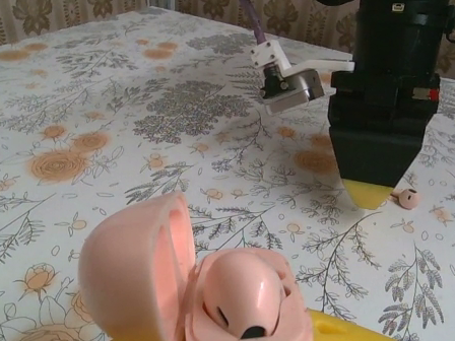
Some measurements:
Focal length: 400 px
**How far away from the viewer does the coral-pink charging case near 140,276 sit? A rough figure will do. Tell me briefly.**
0.05 m or so.

**what is distance of the earbud near 244,293 to the camera
A rough figure will do. Tell me briefly.**
That's 0.06 m.

